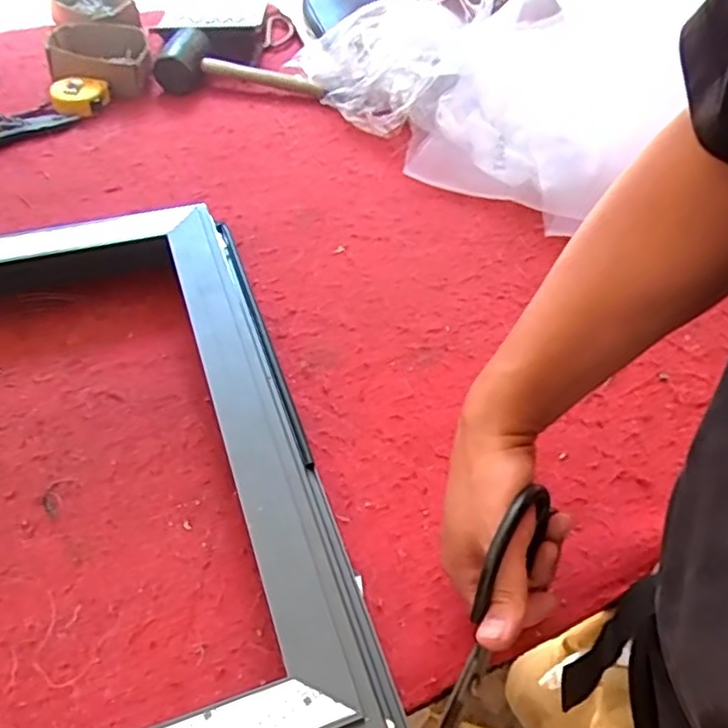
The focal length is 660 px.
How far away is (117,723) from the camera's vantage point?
0.441 m

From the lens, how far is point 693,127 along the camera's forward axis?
0.391 m

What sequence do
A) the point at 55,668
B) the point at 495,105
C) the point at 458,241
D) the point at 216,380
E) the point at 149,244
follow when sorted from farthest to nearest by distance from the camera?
1. the point at 495,105
2. the point at 458,241
3. the point at 149,244
4. the point at 216,380
5. the point at 55,668

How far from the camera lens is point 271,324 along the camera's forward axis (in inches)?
27.10

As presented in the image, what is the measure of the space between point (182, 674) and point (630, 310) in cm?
39.1

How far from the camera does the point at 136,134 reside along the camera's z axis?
896 mm

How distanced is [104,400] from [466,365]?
13.81 inches

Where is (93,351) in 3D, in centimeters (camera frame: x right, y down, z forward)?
(-26.6, -1.2, 64.8)

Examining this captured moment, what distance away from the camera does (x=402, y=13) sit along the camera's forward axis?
3.045ft

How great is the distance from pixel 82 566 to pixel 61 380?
0.196 m

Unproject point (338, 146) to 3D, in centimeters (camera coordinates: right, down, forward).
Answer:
(-3.5, -29.8, 90.3)

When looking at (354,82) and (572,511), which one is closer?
(572,511)

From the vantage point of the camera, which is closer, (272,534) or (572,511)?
(272,534)

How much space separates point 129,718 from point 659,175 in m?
0.490

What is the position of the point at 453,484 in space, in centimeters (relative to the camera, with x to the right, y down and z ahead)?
(6.0, 8.1, 44.4)

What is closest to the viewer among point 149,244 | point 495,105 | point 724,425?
point 724,425

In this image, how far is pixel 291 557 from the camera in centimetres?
46.4

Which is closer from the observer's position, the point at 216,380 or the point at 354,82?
the point at 216,380

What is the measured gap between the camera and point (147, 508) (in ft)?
1.791

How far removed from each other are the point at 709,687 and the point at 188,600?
1.190ft

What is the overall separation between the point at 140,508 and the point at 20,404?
169 millimetres

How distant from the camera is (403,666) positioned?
1.561 ft

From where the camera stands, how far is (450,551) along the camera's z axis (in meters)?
0.441
